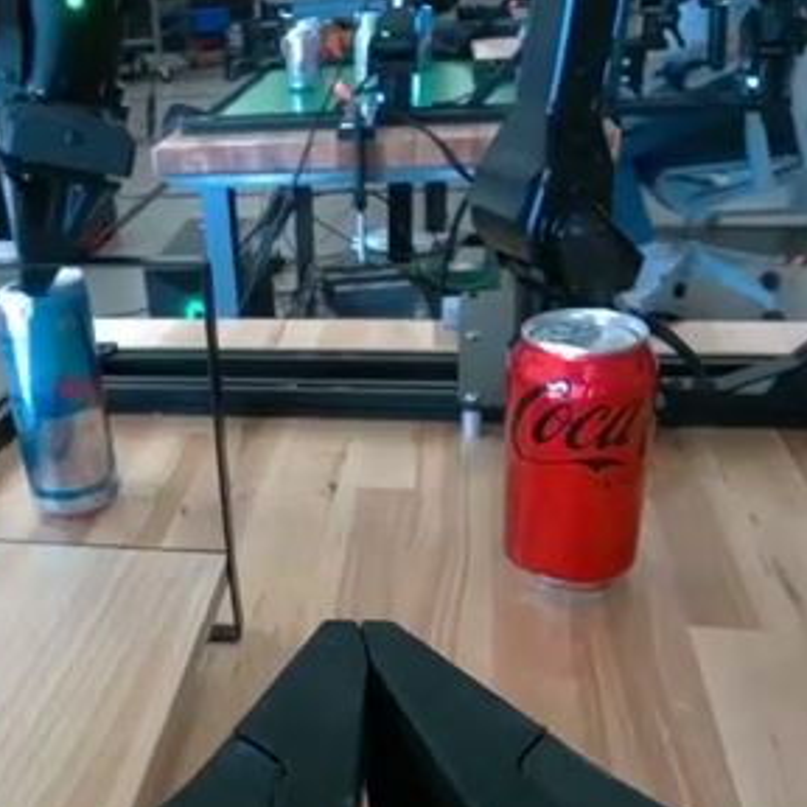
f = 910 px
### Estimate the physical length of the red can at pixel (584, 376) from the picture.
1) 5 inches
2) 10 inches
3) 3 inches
1

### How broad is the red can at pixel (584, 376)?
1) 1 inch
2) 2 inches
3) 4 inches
2

